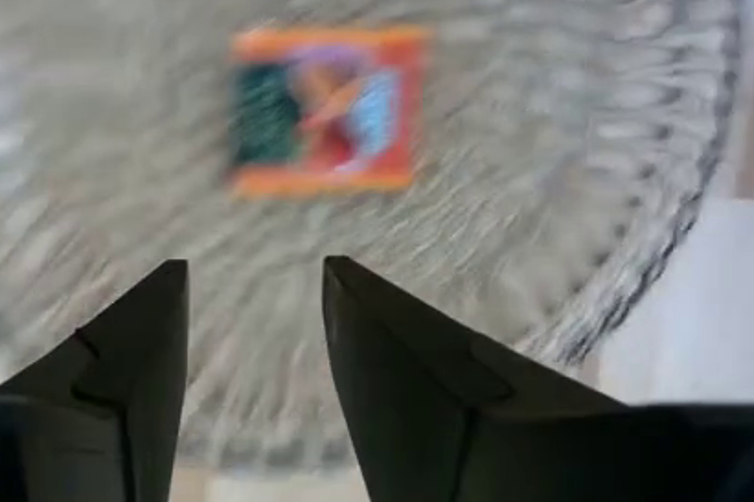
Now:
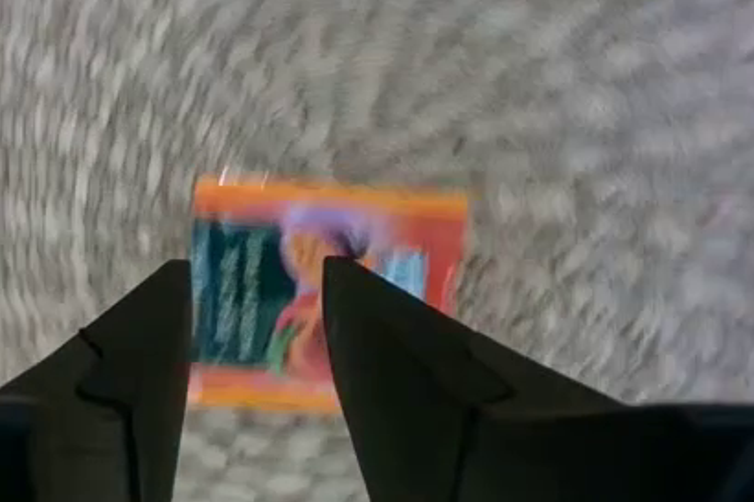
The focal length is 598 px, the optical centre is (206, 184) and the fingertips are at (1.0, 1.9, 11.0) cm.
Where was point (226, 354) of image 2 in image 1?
[259, 159]
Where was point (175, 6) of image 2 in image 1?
out of view
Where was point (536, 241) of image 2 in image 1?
[468, 56]
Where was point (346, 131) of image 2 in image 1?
out of view
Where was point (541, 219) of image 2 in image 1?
[471, 39]
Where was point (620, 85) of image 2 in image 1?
out of view
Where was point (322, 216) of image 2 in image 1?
[320, 53]
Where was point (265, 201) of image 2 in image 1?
[280, 45]
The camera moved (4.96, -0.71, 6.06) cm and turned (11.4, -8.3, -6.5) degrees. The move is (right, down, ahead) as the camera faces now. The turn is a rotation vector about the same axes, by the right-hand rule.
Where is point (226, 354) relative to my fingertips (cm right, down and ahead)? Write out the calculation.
Match in image 1: (259, 159)
Lens distortion: small
Without the rotation = (259, 159) rotated by (-11.4, 8.3, 6.5) degrees = (345, 291)
Disparity in x = 345 - 226 = 119 px
Pixels from centre = 345 - 206 = 139 px
Depth = (focal length · move right - pixels from centre · move ahead) / disparity = (598 · 4.96 - 139 · 6.06) / 119 = (2966.08 - 842.34) / 119 = 2123.74 / 119 = 17.8 cm
Right of the camera = (x - centre x) · depth / focal length = (226 - 206) · 17.8 / 598 = 0.6 cm
Down from the camera = (y - centre y) · depth / focal length = (354 - 184) · 17.8 / 598 = 5.1 cm
Offset = (right, down, depth) - fingertips = (0.6, 5.1, 17.8) - (1.0, 1.9, 11.0) = (-0.4, 3.2, 6.8) cm
Would the fingertips close on that exact spot? no
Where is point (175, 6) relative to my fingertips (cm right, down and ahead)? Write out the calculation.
Match in image 1: out of view, so can't triangulate
Depth by eye ≈ 17.6 cm
Right of the camera = (x - centre x) · depth / focal length = (175 - 206) · 17.6 / 598 = -0.9 cm
Down from the camera = (y - centre y) · depth / focal length = (6 - 184) · 17.6 / 598 = -5.2 cm
Offset = (right, down, depth) - fingertips = (-0.9, -5.2, 17.6) - (1.0, 1.9, 11.0) = (-1.9, -7.1, 6.6) cm
Would the fingertips close on that exact spot? no
